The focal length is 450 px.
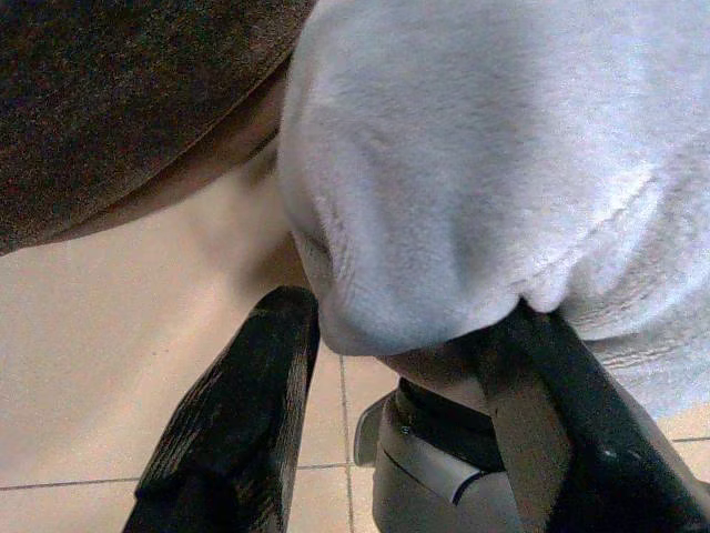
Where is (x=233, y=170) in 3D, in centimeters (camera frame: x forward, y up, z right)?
(41.1, 8.9, -11.4)

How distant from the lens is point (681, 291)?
76mm

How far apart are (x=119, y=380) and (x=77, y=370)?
0.042 metres

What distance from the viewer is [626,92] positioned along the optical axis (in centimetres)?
6.5

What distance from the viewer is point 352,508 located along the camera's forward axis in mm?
483

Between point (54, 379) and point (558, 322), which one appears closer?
point (558, 322)

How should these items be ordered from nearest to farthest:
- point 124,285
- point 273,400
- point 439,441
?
point 273,400 < point 439,441 < point 124,285

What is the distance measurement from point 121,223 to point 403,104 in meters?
0.423

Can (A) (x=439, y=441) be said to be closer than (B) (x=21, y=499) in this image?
Yes

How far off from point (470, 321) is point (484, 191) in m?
0.020

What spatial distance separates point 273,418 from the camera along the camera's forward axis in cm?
6.1

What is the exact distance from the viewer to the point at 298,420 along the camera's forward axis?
74 millimetres

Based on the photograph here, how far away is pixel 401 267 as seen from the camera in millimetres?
65

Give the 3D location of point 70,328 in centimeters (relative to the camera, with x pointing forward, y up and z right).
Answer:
(43.9, -5.8, -28.2)

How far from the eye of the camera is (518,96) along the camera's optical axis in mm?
64

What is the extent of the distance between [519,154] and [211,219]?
39.3 cm

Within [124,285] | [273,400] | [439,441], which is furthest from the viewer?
[124,285]

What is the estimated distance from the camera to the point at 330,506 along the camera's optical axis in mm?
481

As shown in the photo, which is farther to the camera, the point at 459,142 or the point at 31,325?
the point at 31,325

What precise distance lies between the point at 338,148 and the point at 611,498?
59 mm

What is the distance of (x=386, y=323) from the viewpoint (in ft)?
0.217

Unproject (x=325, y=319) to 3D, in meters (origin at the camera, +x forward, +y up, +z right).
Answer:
(0.073, -0.008, -0.005)
